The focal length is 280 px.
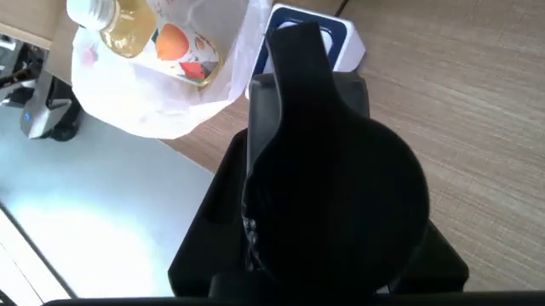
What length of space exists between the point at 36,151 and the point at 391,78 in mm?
2388

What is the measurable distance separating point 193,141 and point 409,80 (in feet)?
0.95

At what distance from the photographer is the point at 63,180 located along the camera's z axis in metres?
1.74

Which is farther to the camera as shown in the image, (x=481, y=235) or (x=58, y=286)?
(x=58, y=286)

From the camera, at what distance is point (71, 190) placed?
169.1cm

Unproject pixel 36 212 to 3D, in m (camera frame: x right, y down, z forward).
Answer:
(-1.549, 0.405, 1.824)

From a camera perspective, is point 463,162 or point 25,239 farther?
point 25,239

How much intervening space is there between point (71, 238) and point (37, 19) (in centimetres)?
150.0

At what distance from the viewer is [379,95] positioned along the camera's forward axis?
30.0cm

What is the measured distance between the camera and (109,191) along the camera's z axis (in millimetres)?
1551

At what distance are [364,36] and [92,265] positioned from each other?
1810 millimetres

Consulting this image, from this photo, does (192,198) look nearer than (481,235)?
No

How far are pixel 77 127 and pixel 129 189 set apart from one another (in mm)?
617

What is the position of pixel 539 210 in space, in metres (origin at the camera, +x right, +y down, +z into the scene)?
(0.227, 0.050, 0.233)

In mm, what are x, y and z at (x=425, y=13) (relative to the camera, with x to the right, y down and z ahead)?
(161, -145, 287)

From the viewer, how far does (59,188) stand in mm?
1749

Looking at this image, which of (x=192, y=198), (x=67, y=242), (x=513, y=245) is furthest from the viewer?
(x=67, y=242)

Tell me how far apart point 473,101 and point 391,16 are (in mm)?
124

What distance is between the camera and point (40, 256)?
1712 mm

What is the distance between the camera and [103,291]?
57.91 inches

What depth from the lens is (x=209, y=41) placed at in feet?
1.28

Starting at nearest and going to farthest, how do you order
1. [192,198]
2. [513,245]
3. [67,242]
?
[513,245] < [192,198] < [67,242]

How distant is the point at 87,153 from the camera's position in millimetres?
1667
